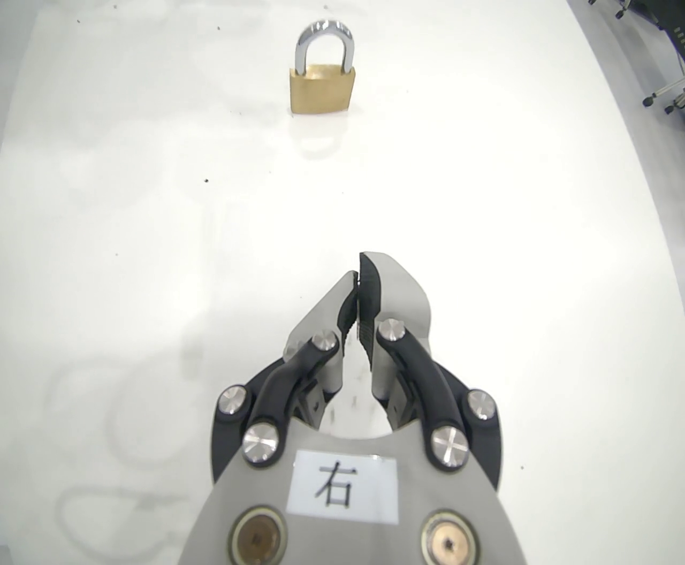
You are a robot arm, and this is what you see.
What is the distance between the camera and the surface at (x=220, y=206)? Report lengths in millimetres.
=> Roughly 166 millimetres.
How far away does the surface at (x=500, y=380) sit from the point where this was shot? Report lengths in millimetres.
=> 180 millimetres or so.
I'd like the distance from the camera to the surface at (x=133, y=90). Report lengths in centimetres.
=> It's 17.2 centimetres away.
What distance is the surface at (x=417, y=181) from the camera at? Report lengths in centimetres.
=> 19.9 centimetres or so.
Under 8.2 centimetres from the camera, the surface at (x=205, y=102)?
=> no
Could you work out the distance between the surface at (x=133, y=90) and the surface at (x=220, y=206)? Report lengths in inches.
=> About 4.6 inches.
